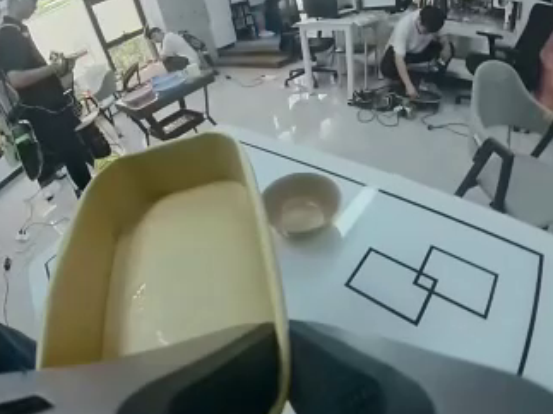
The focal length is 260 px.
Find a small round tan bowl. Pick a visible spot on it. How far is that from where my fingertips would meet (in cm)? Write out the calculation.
Where the fingertips would meet: pixel (265, 317), depth: about 10.7 cm
Small round tan bowl: pixel (300, 201), depth: about 41.2 cm
Forward = object depth - fingertip depth = 41.2 - 10.7 = 30.5 cm
Right of the fingertips: about 3.8 cm
Down from the fingertips: about -4.5 cm
Straight-line distance = sqrt(forward^2 + right^2 + down^2) = sqrt(30.5^2 + 3.8^2 + (-4.5)^2) = 31.1 cm
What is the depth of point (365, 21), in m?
2.005
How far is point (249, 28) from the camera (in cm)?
508.6
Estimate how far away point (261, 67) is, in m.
3.810
